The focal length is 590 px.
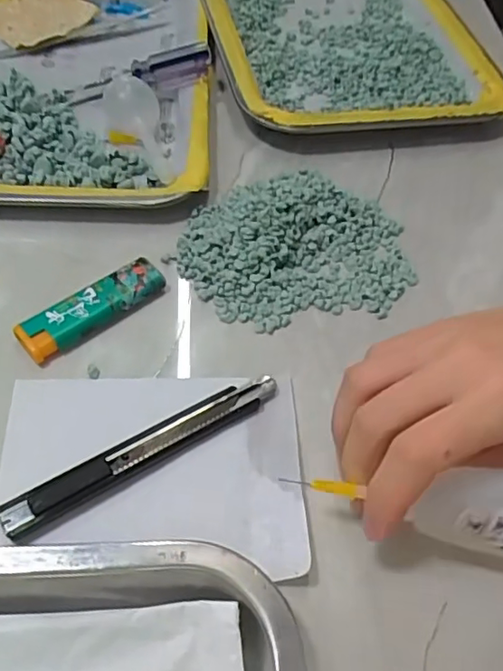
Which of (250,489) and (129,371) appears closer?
(250,489)

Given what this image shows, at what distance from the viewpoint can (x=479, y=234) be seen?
37.7cm

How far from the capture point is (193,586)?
221mm

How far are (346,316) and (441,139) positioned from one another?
17.9 centimetres

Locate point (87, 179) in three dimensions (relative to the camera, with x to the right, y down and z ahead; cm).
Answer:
(-9.9, -9.3, 35.2)

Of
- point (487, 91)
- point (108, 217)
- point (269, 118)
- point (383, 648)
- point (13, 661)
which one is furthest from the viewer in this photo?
point (487, 91)

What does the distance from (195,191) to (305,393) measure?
139 mm

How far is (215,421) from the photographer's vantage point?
26.8 centimetres

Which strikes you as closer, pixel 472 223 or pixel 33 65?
pixel 472 223

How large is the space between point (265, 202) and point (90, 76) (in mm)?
193

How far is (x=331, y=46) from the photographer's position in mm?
485

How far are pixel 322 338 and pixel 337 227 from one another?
77 mm

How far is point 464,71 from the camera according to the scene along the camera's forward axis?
0.47 metres

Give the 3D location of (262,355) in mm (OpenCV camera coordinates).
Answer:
(5, 10, 300)

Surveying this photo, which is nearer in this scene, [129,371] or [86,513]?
[86,513]

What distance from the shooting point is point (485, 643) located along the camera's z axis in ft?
0.76

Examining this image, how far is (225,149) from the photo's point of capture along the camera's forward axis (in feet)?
1.31

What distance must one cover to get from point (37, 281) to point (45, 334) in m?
0.05

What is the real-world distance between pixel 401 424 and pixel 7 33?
43.8 cm

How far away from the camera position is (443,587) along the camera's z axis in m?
0.24

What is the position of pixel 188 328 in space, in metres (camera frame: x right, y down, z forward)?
(-0.033, -0.004, 0.305)

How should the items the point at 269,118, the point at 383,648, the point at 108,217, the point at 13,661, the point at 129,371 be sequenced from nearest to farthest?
the point at 13,661
the point at 383,648
the point at 129,371
the point at 108,217
the point at 269,118

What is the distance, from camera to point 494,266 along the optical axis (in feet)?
1.18
